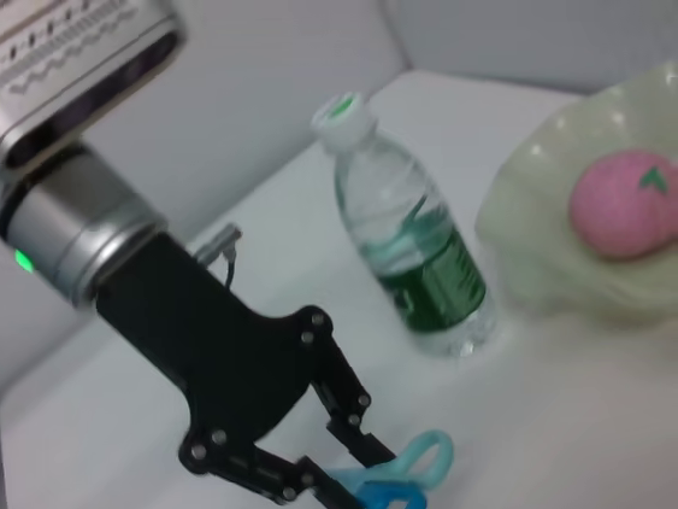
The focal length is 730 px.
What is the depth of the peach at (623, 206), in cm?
43.4
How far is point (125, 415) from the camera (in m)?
0.636
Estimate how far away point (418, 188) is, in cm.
41.7
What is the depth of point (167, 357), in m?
0.296
